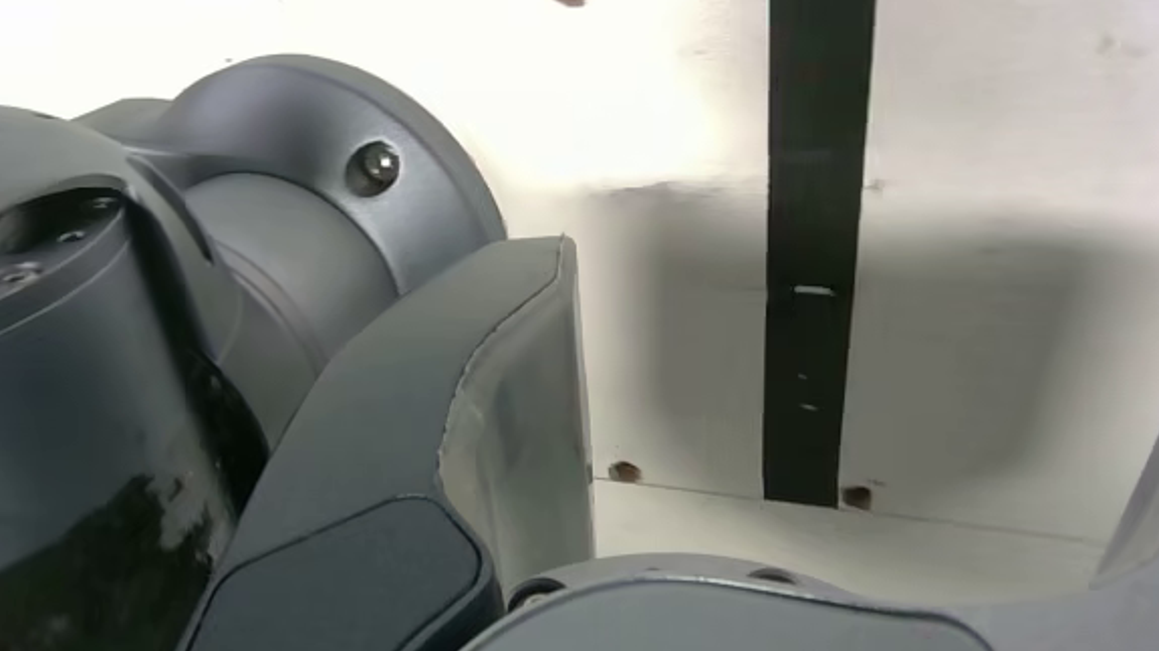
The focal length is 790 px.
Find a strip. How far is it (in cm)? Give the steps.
Location: (817, 196)
Opposite edges: (769, 197), (860, 204)
Apparent size = √((860 − 769)² + (204 − 197)²) = 91 px
Physical size ≈ 1.9 cm
Depth = focal length × physical size ÷ apparent size = 790 × 1.9 ÷ 91 = 16.5 cm
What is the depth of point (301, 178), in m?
0.180
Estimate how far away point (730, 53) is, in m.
0.162
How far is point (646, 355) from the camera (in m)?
0.208
